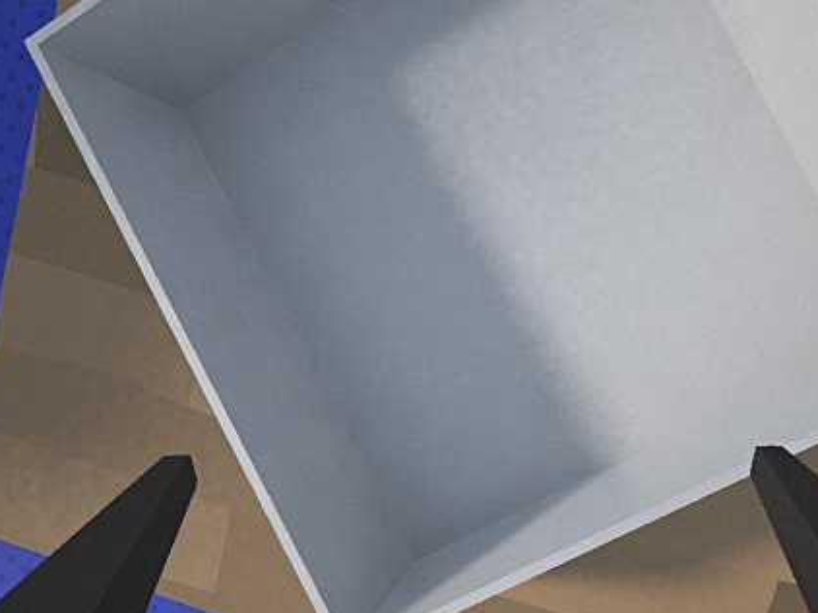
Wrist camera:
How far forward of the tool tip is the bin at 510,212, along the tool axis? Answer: 0.188 meters
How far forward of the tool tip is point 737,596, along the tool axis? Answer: 0.107 meters
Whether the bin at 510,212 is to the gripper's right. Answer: yes
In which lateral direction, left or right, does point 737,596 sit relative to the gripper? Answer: right
